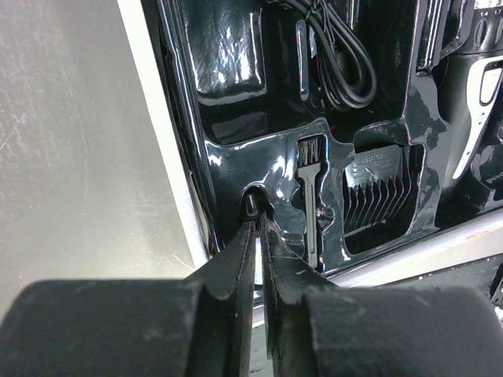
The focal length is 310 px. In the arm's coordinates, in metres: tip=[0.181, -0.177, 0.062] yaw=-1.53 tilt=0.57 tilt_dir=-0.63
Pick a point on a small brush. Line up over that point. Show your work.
Small brush: at (308, 162)
Going straight down, the gripper lands at: (227, 187)
Error right in the picture ≈ 0.025 m
Error up in the picture ≈ 0.030 m
Picture right, in the arm's axes = (cos(yaw), sin(yaw)) = (cos(-1.53), sin(-1.53)) = (0.041, -0.999)
Picture up, in the arm's axes = (-sin(yaw), cos(yaw)) = (0.999, 0.041)
Move = error right · picture right + error up · picture up = 0.025 · (0.041, -0.999) + 0.030 · (0.999, 0.041) = (0.031, -0.024) m
New position = tip + move = (0.181, -0.177) + (0.031, -0.024) = (0.212, -0.201) m
Length of the move = √(0.031² + (-0.024)²) = 0.039 m
Lined up before moving (within 0.02 m)? 0.039 ≥ 0.02, so no
